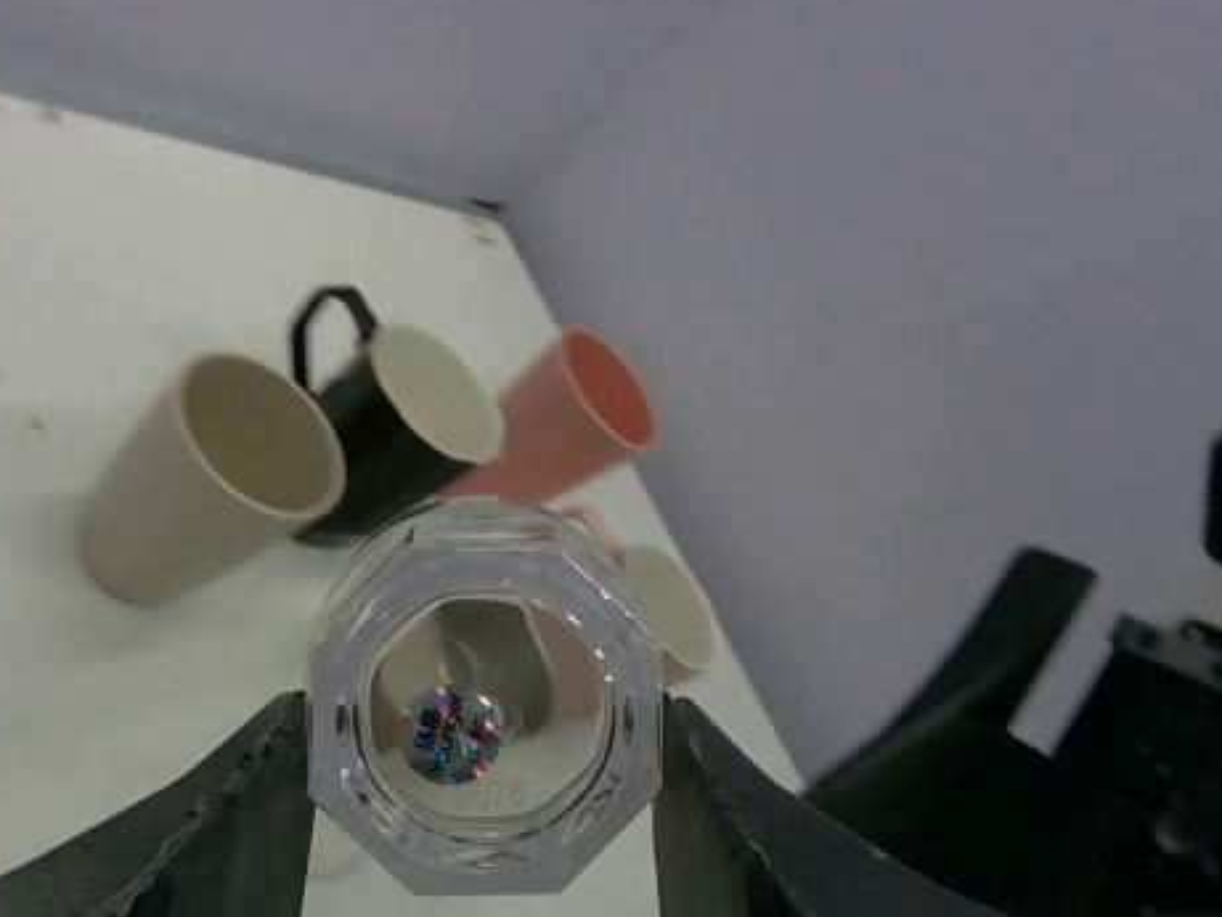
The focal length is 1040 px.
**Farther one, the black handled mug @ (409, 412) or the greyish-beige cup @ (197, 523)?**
the black handled mug

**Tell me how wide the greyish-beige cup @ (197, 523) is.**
6.8 cm

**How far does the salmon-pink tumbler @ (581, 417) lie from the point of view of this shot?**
59.5 cm

